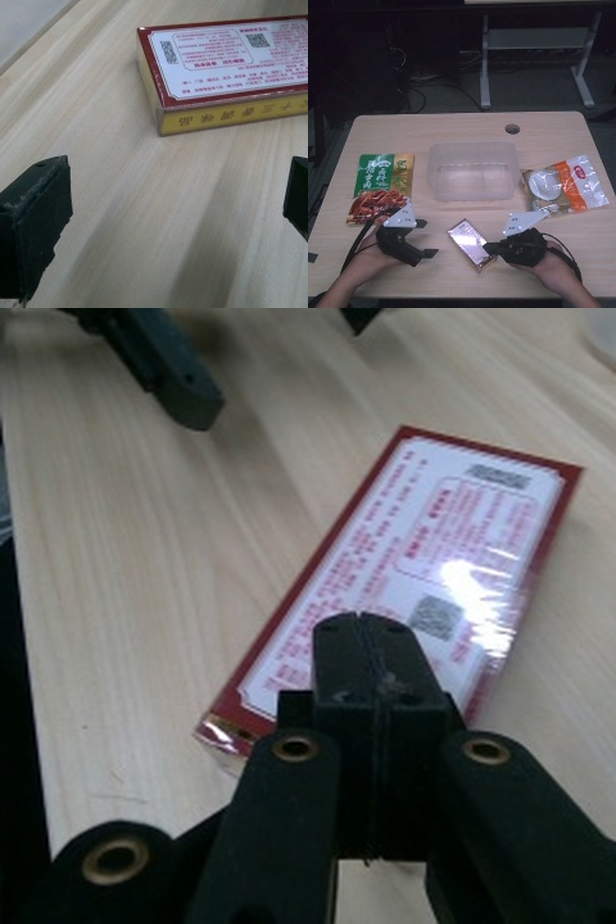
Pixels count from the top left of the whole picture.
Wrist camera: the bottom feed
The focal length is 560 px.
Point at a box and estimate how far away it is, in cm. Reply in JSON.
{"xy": [427, 565], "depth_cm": 15.1}
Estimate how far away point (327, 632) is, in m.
0.096
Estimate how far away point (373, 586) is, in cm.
15.0
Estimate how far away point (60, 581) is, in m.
0.201
